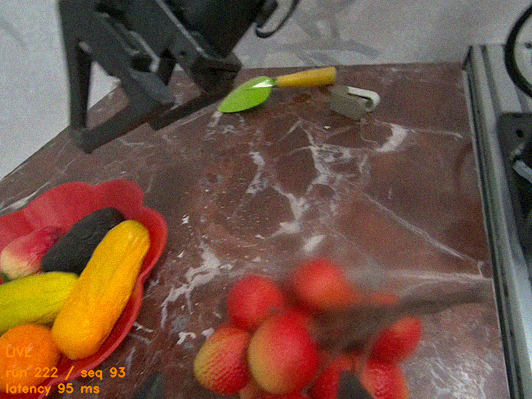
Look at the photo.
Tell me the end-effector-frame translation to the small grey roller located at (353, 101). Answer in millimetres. right: 153 mm, then up: 60 mm, then forward: 369 mm
